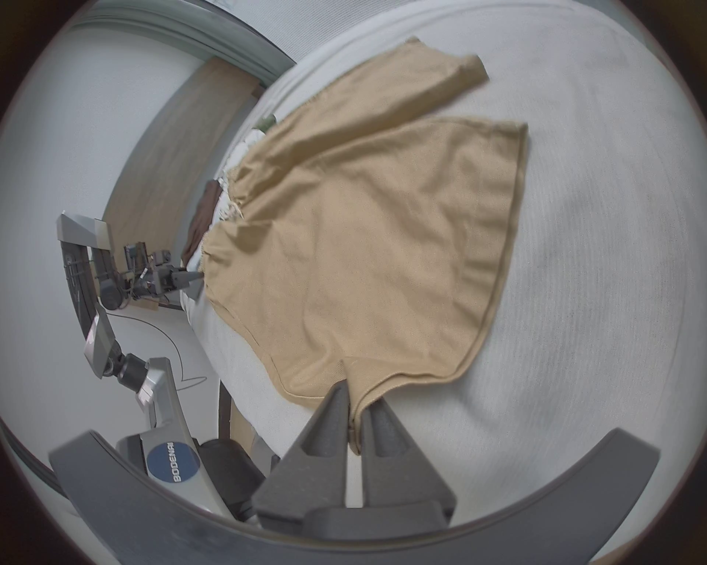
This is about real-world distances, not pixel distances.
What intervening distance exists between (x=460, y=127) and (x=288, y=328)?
22.1 centimetres

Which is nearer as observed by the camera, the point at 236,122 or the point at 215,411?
the point at 236,122

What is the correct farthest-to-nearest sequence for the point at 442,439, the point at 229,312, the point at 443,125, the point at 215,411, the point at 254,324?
1. the point at 215,411
2. the point at 229,312
3. the point at 254,324
4. the point at 443,125
5. the point at 442,439

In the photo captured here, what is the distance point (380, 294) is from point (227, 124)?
4.380 ft

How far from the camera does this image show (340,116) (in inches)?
6.23

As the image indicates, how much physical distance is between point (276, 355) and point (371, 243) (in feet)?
0.453

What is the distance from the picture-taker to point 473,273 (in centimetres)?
9.2

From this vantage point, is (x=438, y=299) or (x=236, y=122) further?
(x=236, y=122)

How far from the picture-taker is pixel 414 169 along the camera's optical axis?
122 mm

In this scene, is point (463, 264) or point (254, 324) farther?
point (254, 324)

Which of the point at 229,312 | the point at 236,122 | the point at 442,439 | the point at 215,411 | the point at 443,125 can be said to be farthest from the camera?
the point at 215,411

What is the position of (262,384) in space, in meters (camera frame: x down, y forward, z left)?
(0.120, 0.198, 0.107)

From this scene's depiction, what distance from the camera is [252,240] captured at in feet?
0.790

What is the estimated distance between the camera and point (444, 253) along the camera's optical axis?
0.342 ft

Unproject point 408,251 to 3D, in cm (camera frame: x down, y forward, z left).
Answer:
(-2.0, 11.7, -3.5)

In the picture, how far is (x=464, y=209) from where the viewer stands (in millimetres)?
100

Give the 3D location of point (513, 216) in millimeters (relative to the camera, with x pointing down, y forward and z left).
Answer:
(-38, 85, -91)

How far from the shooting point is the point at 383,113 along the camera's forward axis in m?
0.136

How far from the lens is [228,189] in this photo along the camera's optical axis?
13.92 inches

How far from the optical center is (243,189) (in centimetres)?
27.2

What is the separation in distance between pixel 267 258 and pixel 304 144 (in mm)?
141

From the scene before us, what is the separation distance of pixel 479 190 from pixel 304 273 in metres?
0.151
